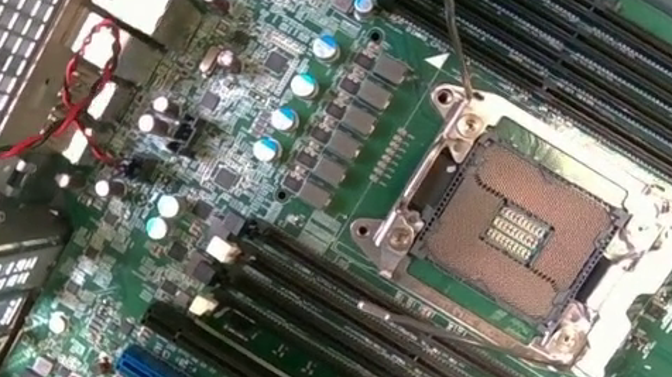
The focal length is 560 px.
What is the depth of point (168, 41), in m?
0.192
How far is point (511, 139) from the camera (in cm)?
19.8
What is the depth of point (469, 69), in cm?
19.8
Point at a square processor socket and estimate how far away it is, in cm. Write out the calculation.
Position in the image: (521, 233)
Opposite edges: (447, 191), (588, 274)
Size in pixels = √((588 - 447)² + (274 - 191)²) = 164 px
Real size ≈ 5.8 cm
Distance from the camera = focal length × real size / size in pixels = 560 × 5.8 / 164 = 19.8 cm
